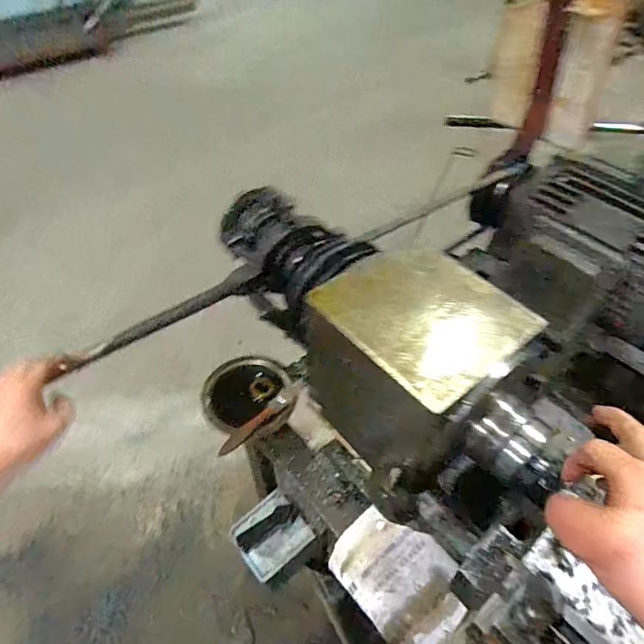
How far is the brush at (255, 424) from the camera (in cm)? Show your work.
Edges: (221, 457), (302, 386)
Actual size across the line of sight ≈ 14.6 cm
Size in pixels = √((302 − 221)² + (457 − 386)²) = 108 px
Focal length ≈ 460 px
Distance = focal length × actual size ÷ size in pixels = 460 × 14.6 ÷ 108 = 62.2 cm
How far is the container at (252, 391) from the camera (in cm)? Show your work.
Edges: (203, 383), (292, 383)
Actual size across the line of sight ≈ 12.9 cm
Size in pixels = 292 − 203 = 89 px
Distance = focal length × actual size ÷ size in pixels = 460 × 12.9 ÷ 89 = 66.7 cm
